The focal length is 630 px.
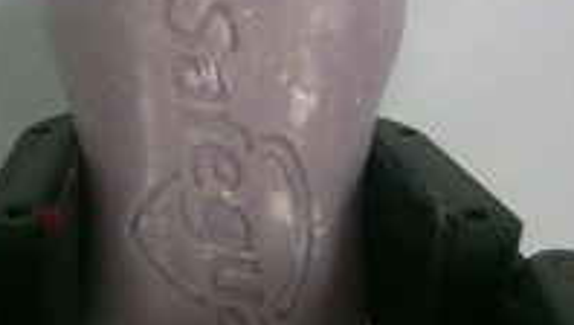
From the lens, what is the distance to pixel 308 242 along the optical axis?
7.2cm

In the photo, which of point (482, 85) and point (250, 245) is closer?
point (250, 245)

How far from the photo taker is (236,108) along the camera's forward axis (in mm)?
68

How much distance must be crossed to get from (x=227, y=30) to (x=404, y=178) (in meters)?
0.028

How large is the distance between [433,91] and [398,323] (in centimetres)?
6.5

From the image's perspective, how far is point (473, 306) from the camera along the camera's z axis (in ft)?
0.245

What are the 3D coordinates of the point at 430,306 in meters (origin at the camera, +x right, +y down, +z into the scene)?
(0.015, 0.016, 0.074)

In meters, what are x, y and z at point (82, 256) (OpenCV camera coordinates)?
(-0.026, 0.012, 0.077)

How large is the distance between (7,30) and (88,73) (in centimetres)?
5.7

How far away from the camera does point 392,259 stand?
80mm

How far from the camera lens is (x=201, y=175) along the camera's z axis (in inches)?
2.68

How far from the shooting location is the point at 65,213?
2.79 inches

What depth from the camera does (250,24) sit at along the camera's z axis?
0.220 feet

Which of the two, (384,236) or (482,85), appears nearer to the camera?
(384,236)

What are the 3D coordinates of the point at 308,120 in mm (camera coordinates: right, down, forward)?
(2, -5, 70)

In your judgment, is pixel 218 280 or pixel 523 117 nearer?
pixel 218 280

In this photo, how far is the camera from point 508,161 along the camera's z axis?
0.450 feet

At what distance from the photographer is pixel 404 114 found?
0.132 meters

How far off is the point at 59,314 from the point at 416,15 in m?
0.092
